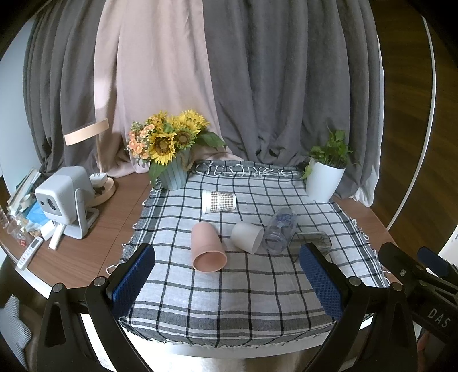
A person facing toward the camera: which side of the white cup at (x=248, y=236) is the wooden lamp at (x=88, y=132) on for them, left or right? right
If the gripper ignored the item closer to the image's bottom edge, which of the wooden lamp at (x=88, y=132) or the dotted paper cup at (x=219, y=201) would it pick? the wooden lamp
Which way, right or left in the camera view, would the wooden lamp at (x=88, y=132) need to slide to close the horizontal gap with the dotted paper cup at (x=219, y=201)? right
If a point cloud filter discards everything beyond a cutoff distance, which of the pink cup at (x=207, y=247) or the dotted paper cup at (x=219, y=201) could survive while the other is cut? the pink cup
